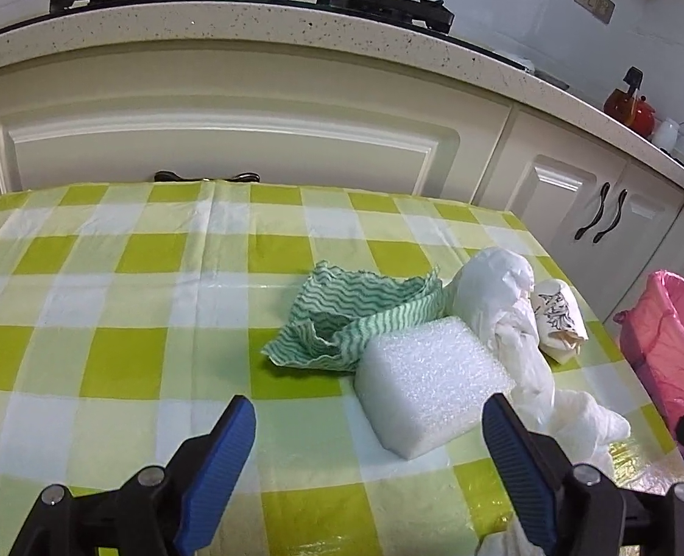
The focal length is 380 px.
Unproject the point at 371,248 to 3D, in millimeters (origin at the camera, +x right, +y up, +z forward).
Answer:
(28, 29, 358)

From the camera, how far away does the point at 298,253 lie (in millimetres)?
329

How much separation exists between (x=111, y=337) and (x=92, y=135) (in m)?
0.277

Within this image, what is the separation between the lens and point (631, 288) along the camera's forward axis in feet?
2.497

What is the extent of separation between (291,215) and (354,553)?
1.001 feet

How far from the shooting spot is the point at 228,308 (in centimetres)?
26.3

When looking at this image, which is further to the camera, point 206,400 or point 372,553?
point 206,400

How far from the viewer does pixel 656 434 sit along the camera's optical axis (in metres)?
0.236

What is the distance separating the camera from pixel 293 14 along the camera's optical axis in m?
0.296

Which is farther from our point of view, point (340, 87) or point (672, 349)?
point (340, 87)

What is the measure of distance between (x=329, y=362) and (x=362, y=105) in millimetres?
311

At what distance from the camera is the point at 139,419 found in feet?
0.601

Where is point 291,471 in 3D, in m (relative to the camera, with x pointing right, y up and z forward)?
(-0.029, -0.103, 0.182)

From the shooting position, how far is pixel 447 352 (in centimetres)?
20.2

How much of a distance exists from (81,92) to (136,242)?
207mm

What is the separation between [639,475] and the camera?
0.201 meters

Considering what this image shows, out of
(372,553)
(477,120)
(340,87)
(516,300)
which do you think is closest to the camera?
(372,553)

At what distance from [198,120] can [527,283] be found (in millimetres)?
369

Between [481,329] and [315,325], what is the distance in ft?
0.367

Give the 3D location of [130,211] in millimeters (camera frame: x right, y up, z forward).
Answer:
(-214, 71, 334)

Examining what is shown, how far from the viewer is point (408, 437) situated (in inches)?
7.07

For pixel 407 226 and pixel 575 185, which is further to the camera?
pixel 575 185

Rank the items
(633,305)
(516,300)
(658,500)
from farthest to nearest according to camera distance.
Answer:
(633,305) → (516,300) → (658,500)
